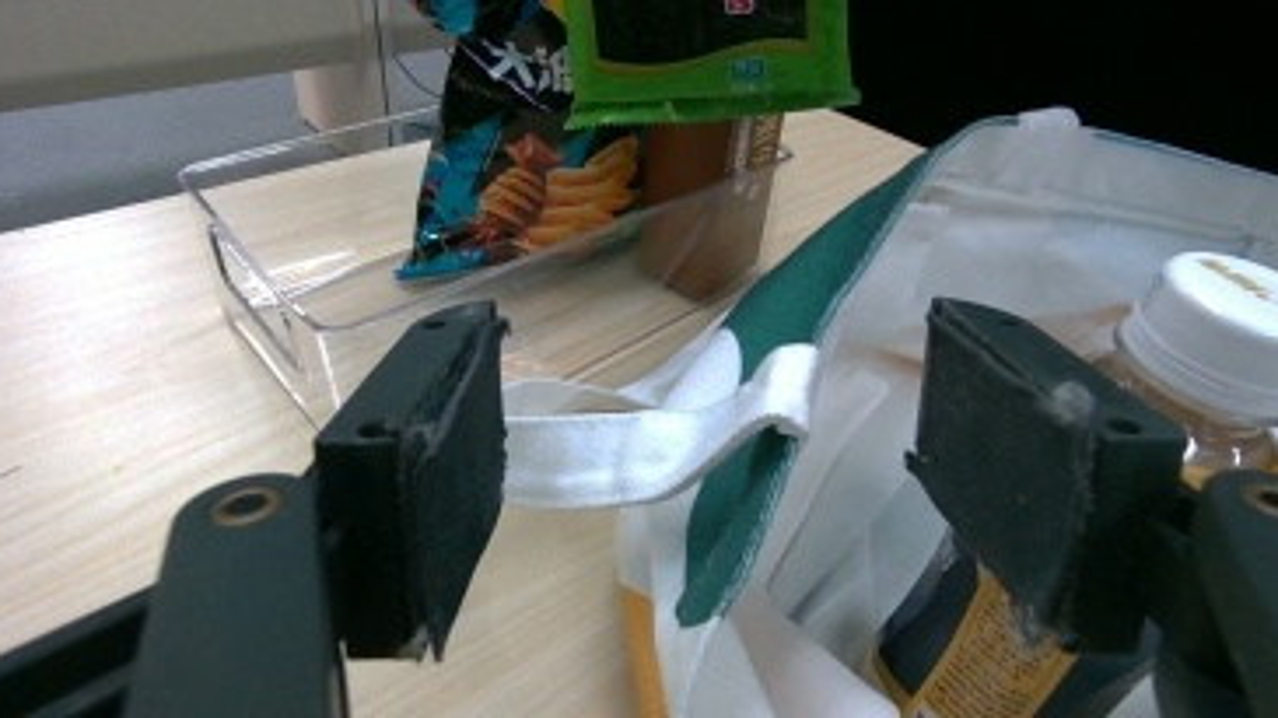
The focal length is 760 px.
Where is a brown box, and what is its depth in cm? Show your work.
Location: (709, 159)
Opposite edges: (648, 201), (764, 210)
Apparent size = sqrt((764 - 648)^2 + (210 - 201)^2) = 116 px
Real size ≈ 6.1 cm
Distance = focal length * real size / apparent size = 760 * 6.1 / 116 = 40.0 cm
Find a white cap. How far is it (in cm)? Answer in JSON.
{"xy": [1234, 334], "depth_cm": 13.0}
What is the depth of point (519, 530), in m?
0.287
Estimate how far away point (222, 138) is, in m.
2.009
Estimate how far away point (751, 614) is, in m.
0.225
